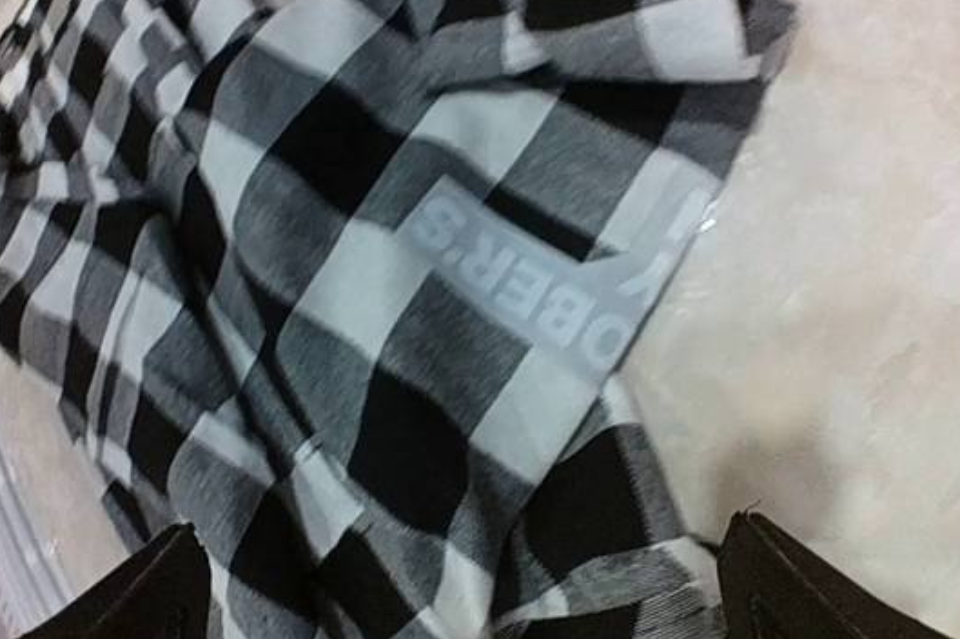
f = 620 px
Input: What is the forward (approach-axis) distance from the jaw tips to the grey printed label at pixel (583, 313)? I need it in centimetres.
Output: 9.2 cm
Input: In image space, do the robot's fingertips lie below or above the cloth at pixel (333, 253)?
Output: below
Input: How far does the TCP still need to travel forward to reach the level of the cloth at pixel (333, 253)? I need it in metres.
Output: 0.121 m
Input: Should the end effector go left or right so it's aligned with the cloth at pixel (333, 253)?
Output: left
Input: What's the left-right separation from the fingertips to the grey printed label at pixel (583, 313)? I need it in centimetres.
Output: 3.6 cm to the right
